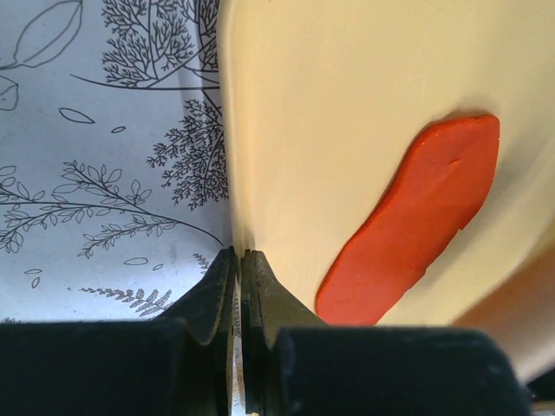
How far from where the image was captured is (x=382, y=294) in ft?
0.724

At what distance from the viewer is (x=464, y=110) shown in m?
0.157

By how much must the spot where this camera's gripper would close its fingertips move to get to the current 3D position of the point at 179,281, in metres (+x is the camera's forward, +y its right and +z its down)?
(0.002, -0.027, 0.010)

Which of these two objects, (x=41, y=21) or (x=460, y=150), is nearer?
(x=41, y=21)

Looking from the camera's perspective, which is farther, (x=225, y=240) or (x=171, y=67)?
(x=225, y=240)

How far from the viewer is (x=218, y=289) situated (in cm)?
9.7

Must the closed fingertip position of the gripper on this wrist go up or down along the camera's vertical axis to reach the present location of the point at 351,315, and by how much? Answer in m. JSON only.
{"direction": "down", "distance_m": 0.043}

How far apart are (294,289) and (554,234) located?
201mm

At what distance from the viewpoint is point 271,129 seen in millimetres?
123

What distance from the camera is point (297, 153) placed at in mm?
133

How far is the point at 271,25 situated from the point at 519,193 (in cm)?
18.5

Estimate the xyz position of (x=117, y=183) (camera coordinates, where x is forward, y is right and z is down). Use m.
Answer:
(0.112, -0.050, -0.008)

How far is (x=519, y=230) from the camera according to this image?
251 mm

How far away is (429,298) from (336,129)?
176mm

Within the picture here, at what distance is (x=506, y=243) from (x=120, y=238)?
24.5 centimetres

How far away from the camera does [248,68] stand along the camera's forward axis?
0.107 metres

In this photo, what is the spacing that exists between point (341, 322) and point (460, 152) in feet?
0.377

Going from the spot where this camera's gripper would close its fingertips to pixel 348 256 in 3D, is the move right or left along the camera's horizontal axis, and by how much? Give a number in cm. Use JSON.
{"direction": "right", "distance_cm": 4.7}

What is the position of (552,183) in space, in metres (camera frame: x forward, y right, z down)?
(0.229, 0.160, -0.014)

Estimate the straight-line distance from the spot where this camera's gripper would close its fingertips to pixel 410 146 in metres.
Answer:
0.081

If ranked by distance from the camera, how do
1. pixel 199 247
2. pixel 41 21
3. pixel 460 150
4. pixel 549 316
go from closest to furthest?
1. pixel 41 21
2. pixel 199 247
3. pixel 460 150
4. pixel 549 316

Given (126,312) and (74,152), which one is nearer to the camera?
(74,152)

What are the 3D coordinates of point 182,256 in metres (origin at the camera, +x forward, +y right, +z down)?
(0.143, -0.037, 0.019)

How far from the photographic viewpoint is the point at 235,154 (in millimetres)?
122

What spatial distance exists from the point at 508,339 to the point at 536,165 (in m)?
0.092

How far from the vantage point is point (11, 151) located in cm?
9.3

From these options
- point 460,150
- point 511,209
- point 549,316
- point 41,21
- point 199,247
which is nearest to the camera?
point 41,21
